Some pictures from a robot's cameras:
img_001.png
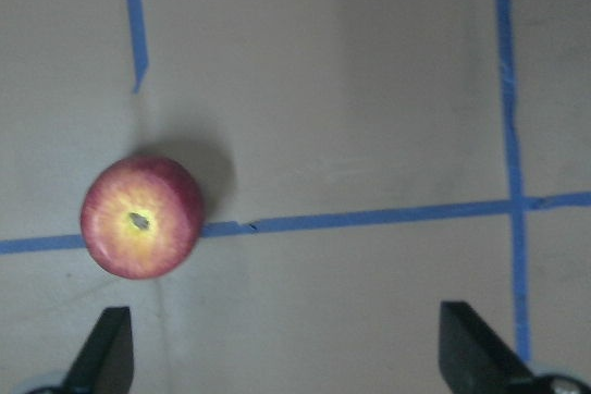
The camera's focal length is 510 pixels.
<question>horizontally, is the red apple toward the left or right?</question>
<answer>Left</answer>
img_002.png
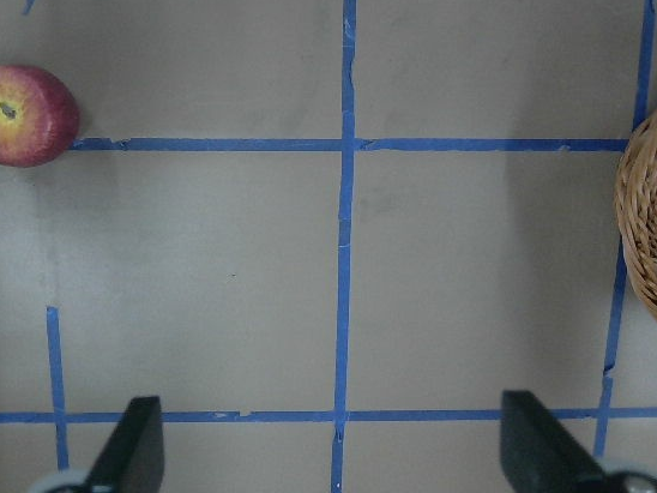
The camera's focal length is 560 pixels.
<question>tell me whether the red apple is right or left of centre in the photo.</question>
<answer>Left</answer>
